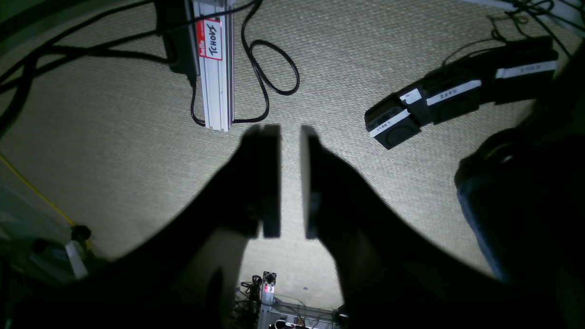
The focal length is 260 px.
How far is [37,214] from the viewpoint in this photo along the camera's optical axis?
115.4cm

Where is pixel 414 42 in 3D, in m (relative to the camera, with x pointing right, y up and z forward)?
(0.258, 0.260, 0.559)

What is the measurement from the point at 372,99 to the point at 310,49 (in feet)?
0.635

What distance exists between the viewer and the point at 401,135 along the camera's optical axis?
2.170 feet

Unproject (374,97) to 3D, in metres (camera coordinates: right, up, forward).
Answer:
(0.201, 0.166, 0.647)

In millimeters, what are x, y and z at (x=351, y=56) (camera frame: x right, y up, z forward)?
(131, 243, 589)

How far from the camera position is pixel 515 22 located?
0.518 m

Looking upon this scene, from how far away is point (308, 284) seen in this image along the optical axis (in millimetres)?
1327

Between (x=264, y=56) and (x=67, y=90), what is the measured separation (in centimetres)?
59.7

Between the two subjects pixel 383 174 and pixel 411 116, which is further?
pixel 383 174

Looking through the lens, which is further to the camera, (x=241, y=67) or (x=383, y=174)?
(x=383, y=174)

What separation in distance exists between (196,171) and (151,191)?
0.765 ft

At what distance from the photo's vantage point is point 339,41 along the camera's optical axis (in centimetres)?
57.2

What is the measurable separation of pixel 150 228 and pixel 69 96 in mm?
622

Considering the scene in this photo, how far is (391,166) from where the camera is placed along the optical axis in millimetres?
786

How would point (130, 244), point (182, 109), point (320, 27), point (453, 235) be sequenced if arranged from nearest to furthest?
point (320, 27) < point (182, 109) < point (453, 235) < point (130, 244)

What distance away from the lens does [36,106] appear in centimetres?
78.1

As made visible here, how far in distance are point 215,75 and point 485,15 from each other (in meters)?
0.560

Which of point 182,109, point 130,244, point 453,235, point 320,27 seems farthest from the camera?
point 130,244

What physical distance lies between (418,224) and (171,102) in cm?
91.2

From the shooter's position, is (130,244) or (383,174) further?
(130,244)

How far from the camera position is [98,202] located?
3.479 ft

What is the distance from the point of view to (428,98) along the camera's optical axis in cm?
58.4
